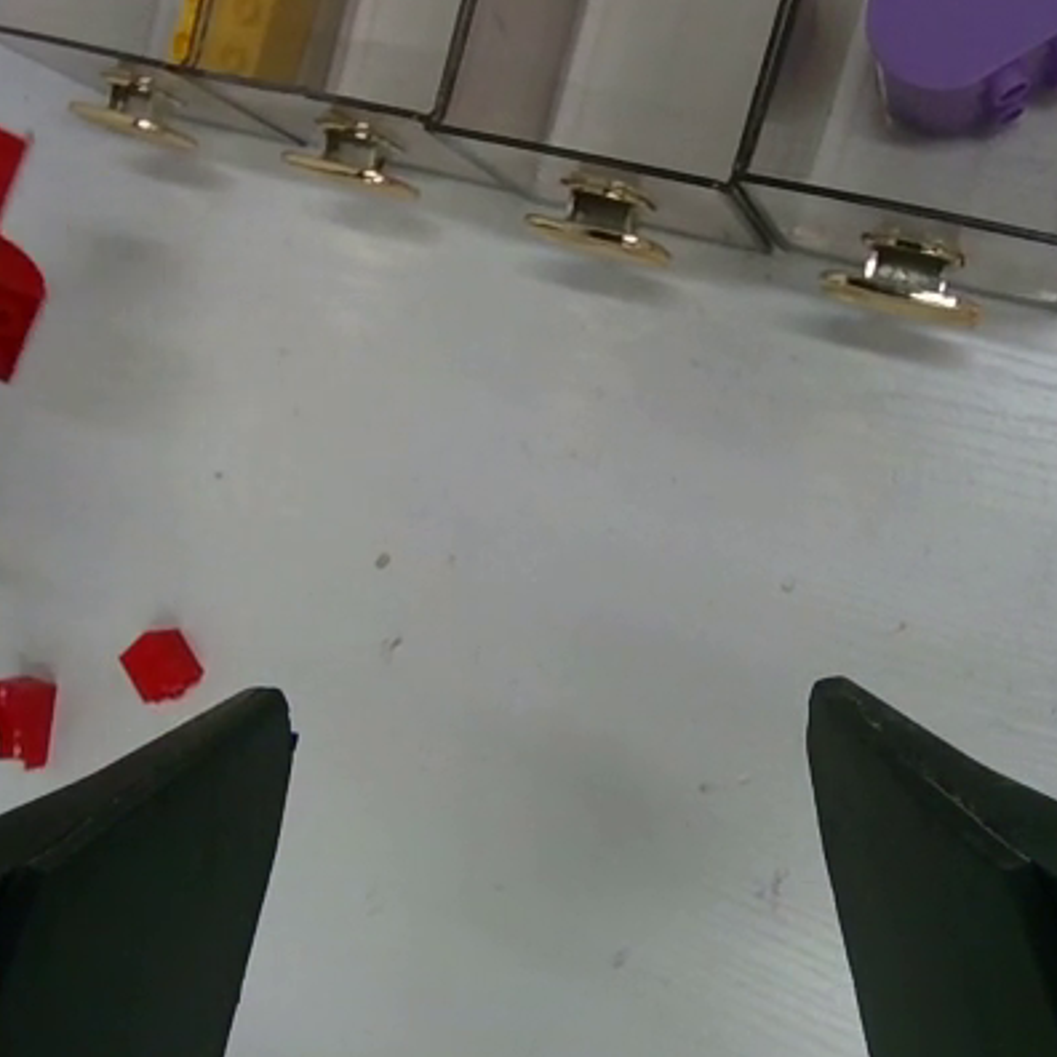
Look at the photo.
Input: Moving from the purple lego located at (991, 12) to the small red lego located at (161, 660), does the horizontal pixel coordinate increase?
A: no
B: yes
Output: A
Input: Turn the image a quarter turn anticlockwise: which of the small red lego located at (161, 660) or the purple lego located at (991, 12) is then nearer the right-hand edge?
A: the purple lego
B: the small red lego
Output: B
